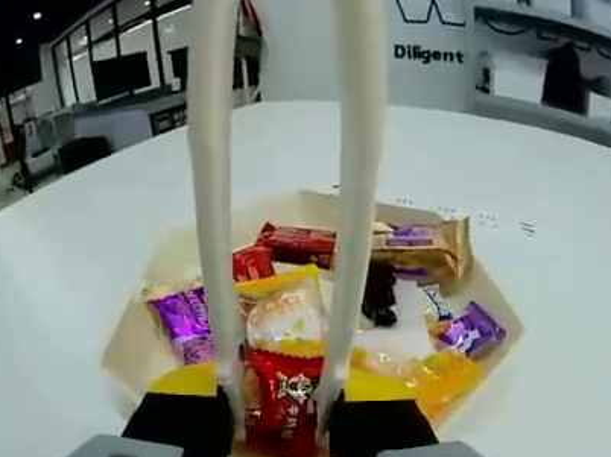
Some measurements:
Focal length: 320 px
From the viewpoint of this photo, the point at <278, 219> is 10 inches away.
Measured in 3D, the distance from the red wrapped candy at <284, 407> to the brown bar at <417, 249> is 5 inches.
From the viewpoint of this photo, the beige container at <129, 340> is 5 inches away.
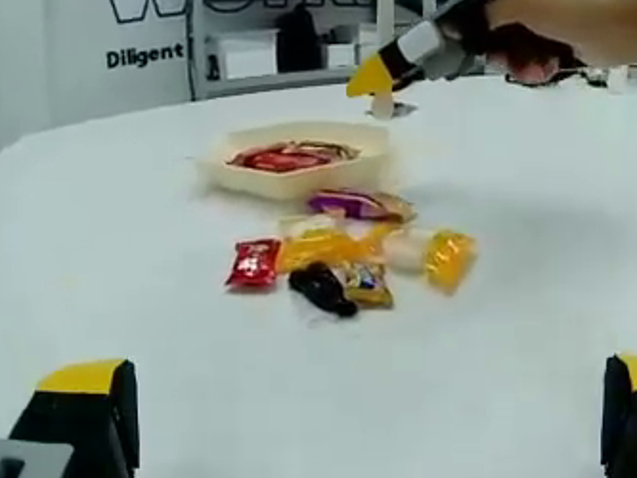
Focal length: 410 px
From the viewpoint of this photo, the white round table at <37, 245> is 12 inches away.
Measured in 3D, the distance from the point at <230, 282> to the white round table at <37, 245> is 8 inches.
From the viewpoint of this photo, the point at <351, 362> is 7 inches away.
